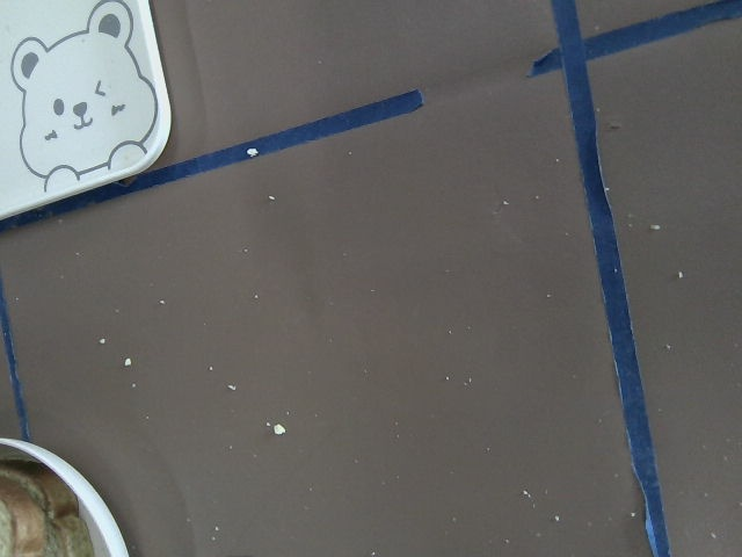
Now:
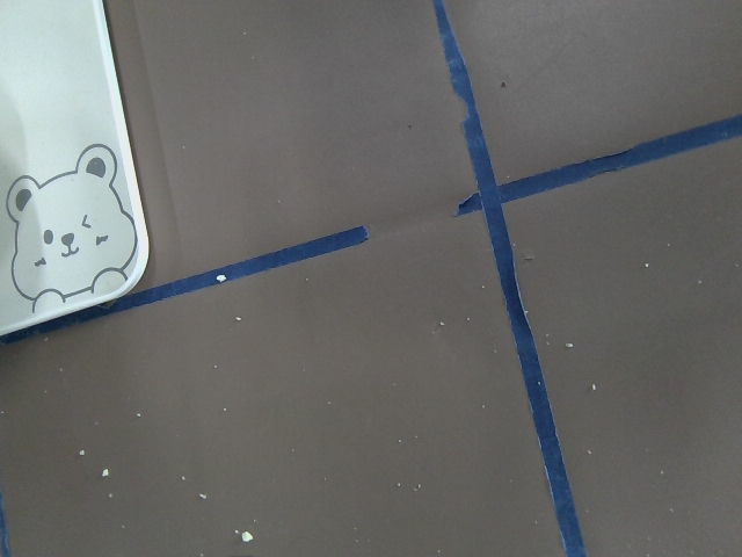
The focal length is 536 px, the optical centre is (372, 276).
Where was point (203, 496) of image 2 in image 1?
[232, 387]
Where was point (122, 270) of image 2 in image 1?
[141, 144]
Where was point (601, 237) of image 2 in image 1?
[704, 100]
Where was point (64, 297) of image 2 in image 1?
[78, 174]
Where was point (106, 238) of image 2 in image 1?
[122, 107]
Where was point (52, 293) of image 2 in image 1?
[65, 169]
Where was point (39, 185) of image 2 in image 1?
[47, 47]
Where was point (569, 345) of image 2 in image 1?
[655, 227]
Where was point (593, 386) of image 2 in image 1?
[679, 274]
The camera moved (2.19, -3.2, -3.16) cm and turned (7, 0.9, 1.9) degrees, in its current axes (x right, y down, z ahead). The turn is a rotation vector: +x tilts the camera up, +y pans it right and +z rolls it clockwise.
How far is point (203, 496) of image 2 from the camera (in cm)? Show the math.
Match in image 1: (232, 387)
Lens distortion: small
Corrected for the turn = (232, 387) rotated by (-7, -0.9, -1.9) degrees = (223, 463)
Disparity in y = 463 - 496 = -33 px
Pixels from centre = 463 - 276 = 187 px
Depth = (focal length · move down - pixels from centre · move ahead) / disparity = (536 · (-3.2) - 187 · (-3.16)) / (-33) = (-1715.2 - (-590.92)) / (-33) = -1124.28 / (-33) = 34.1 cm
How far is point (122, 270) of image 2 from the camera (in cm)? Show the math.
Match in image 1: (141, 144)
Lens distortion: small
Corrected for the turn = (141, 144) rotated by (-7, -0.9, -1.9) degrees = (133, 219)
Disparity in y = 219 - 270 = -51 px
Pixels from centre = 219 - 276 = -57 px
Depth = (focal length · move down - pixels from centre · move ahead) / disparity = (536 · (-3.2) - (-57) · (-3.16)) / (-51) = (-1715.2 - 180.12) / (-51) = -1895.32 / (-51) = 37.2 cm
